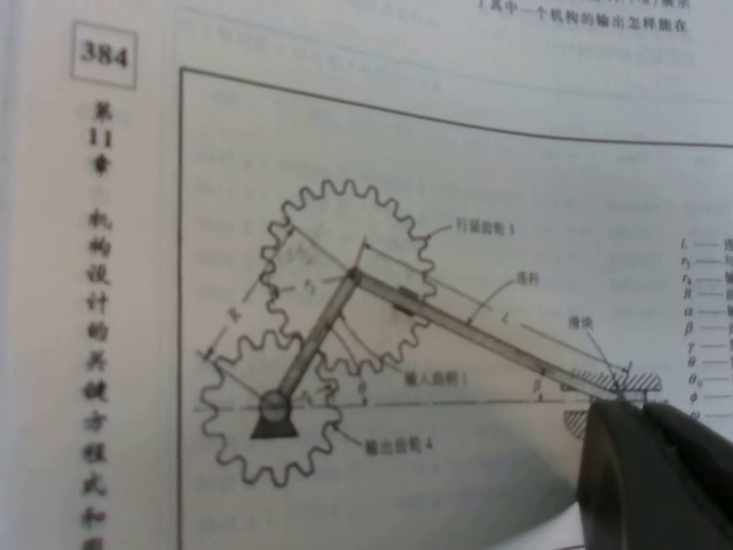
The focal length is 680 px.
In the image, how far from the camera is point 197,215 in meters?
0.11

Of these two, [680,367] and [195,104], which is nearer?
[195,104]

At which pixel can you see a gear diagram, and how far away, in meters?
[344, 343], 0.111 meters

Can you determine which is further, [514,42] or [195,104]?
[514,42]

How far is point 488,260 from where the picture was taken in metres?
0.13

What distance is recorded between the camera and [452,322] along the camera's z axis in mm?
120

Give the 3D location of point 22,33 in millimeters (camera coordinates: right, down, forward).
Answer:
(-51, -36, 102)

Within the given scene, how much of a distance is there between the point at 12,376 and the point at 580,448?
0.09 metres

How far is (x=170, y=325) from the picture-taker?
0.10m

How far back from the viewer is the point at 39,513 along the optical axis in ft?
0.29

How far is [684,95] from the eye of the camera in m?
0.15

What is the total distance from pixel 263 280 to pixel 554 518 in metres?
0.07

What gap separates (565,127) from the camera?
0.14 metres

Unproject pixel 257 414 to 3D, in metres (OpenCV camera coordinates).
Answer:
(-0.017, 0.020, 0.103)

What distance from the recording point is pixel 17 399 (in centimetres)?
9.1

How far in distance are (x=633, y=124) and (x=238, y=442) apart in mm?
104

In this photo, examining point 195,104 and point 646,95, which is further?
point 646,95

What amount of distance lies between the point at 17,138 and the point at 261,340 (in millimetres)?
45
